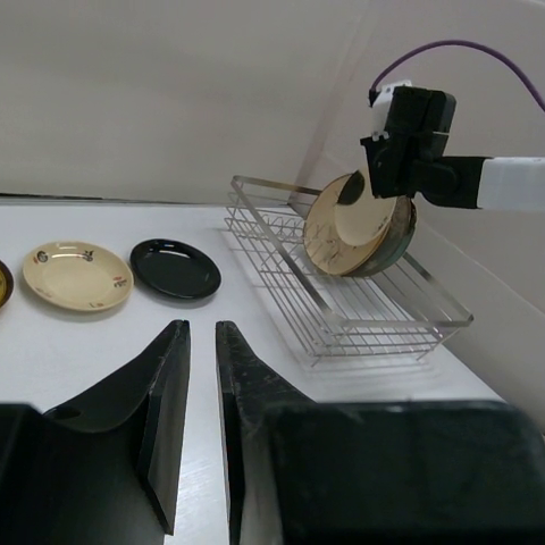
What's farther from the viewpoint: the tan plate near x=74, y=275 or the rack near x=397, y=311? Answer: The rack.
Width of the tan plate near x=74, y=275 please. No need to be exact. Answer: 15 centimetres.
